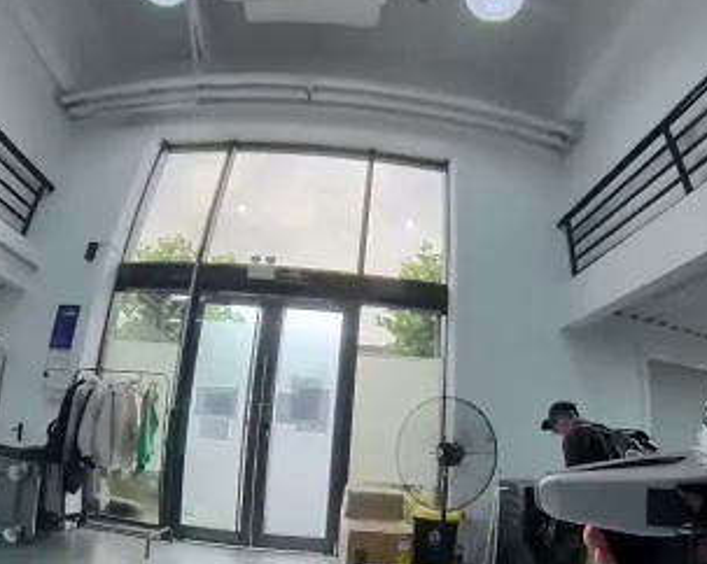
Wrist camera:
depth check: the surface at (208, 141) vs the surface at (645, 420), which is farther
=> The surface at (208, 141)
Report the depth value at the surface at (439, 131). A rough figure will do.
=> About 448 cm
What distance is the surface at (339, 136) from the camera at? A rough figure will do.
=> About 445 cm
